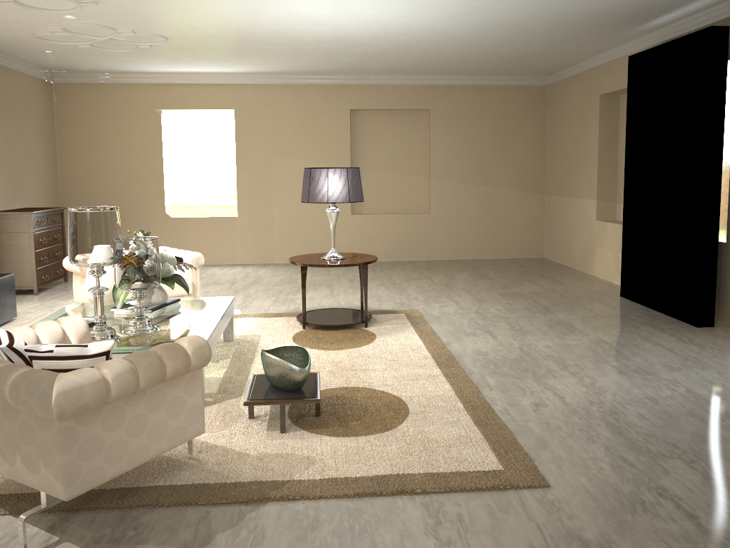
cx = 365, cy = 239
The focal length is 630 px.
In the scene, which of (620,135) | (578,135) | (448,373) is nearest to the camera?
(448,373)

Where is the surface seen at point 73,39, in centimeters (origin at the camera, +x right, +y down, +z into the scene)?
(-265, -182, 573)

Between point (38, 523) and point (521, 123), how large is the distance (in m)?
7.25

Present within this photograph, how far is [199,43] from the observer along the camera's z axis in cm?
597

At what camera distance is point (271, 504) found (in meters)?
2.21

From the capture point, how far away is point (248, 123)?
789cm

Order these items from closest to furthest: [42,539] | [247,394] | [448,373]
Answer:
[42,539]
[247,394]
[448,373]

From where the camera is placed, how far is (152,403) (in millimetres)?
2197

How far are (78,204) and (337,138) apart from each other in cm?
332

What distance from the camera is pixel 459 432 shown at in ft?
9.09

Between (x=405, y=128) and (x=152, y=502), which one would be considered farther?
(x=405, y=128)

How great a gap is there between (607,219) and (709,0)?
275 cm

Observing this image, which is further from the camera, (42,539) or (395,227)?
(395,227)

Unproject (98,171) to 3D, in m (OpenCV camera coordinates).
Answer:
(-3.30, -0.85, 7.81)

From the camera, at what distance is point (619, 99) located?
6.72 metres

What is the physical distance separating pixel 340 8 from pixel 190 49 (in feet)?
7.10

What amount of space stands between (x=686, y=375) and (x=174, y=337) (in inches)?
196

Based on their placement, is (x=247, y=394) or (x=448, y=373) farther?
(x=448, y=373)

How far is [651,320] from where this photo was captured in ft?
15.9

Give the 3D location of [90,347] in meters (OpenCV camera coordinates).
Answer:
(-0.92, 0.36, 2.11)

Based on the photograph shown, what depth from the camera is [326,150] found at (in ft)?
26.3

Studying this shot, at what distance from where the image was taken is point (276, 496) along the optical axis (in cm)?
224

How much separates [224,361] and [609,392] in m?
2.21
